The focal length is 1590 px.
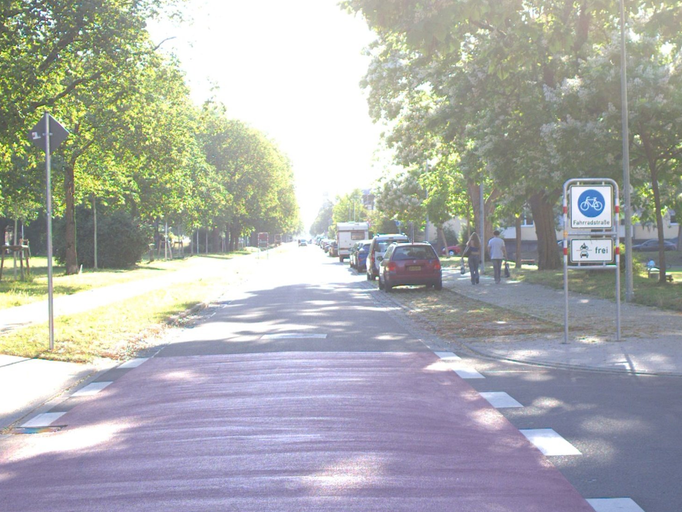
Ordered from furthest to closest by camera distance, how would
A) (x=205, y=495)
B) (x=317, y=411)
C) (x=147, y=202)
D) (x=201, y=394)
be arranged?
(x=147, y=202) > (x=201, y=394) > (x=317, y=411) > (x=205, y=495)

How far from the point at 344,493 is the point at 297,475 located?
2.56 ft

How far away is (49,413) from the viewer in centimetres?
1489

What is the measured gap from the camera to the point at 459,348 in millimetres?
22090

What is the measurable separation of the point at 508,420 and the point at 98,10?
23050 millimetres

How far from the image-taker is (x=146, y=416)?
1422cm

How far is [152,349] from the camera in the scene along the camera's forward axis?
22.4 metres

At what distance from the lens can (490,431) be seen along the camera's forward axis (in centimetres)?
1198

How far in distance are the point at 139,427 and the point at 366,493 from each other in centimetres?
452

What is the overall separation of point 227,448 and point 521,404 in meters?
3.45

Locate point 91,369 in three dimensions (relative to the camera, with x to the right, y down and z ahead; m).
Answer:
(-3.02, 1.37, 19.36)

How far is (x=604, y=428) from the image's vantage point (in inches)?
476

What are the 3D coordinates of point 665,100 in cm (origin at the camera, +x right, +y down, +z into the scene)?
(817, -389, 4001)

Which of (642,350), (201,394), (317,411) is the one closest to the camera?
(317,411)

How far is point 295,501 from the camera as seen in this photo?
9101 mm

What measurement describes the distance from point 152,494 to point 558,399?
5721mm

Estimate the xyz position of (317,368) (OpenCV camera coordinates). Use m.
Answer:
(-0.28, 1.29, 18.47)

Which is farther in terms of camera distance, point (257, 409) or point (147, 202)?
point (147, 202)

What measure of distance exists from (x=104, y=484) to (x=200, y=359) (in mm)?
10644

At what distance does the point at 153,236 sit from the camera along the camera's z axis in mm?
74514

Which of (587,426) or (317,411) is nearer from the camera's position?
(587,426)

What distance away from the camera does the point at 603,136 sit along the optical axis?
38.5 m

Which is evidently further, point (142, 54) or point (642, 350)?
point (142, 54)
